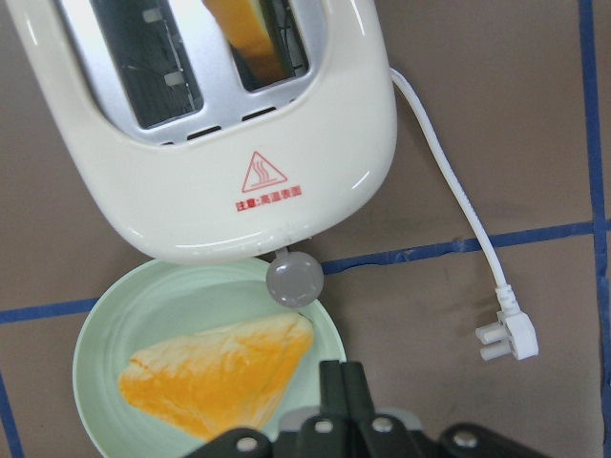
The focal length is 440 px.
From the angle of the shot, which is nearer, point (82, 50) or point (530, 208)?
point (82, 50)

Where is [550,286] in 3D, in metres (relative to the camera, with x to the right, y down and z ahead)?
(0.182, 0.046, 0.336)

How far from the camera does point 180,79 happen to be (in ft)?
0.664

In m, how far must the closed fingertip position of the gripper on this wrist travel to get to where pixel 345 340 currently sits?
0.183

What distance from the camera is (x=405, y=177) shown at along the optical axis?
1.055ft

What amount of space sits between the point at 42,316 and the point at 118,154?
0.764 feet

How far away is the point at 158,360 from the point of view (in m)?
0.302

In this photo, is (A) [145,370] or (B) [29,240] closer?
(A) [145,370]

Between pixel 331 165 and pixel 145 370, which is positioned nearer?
pixel 331 165

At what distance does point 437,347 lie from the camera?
341mm

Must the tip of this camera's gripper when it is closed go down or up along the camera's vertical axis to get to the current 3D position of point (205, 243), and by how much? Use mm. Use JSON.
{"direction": "up", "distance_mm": 53}

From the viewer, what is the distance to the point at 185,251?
0.568 ft

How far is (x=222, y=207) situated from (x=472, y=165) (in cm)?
21.8

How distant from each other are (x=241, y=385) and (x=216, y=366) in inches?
0.83

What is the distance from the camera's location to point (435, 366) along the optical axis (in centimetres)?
34.4

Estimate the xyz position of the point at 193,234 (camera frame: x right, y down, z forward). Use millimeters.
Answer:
(-45, 3, 170)

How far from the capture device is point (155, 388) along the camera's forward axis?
0.986ft

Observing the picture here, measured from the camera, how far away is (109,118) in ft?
0.547

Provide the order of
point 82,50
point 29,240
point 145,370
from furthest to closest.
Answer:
point 29,240 → point 145,370 → point 82,50

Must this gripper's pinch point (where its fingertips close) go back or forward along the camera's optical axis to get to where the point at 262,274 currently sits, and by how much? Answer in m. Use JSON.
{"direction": "forward", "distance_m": 0.159}

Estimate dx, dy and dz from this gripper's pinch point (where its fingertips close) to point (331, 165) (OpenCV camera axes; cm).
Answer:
(-0.3, -8.3, 0.8)

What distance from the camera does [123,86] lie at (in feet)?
0.546

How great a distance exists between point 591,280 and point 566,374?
0.078 m

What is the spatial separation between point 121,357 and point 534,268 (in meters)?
0.316

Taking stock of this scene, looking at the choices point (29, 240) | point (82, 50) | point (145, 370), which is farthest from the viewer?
point (29, 240)

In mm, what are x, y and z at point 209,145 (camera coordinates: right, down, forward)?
(-38, -30, 166)

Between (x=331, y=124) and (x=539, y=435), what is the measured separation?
1.086 feet
